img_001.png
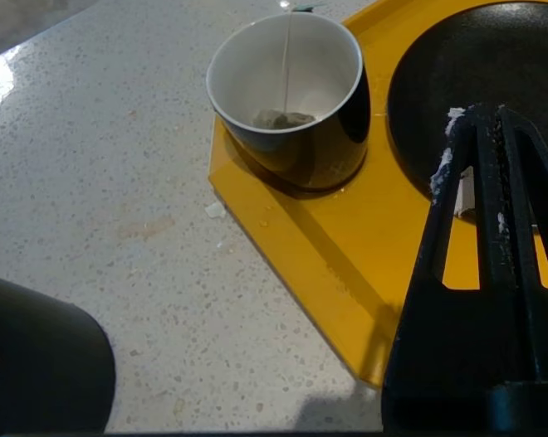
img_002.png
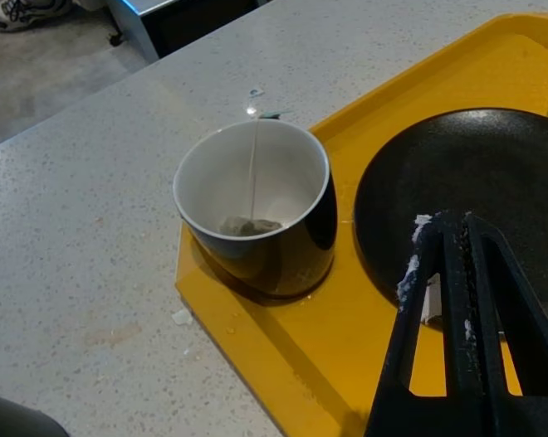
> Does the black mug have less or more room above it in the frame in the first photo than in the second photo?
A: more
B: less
B: less
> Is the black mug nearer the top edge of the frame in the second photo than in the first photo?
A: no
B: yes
A: no
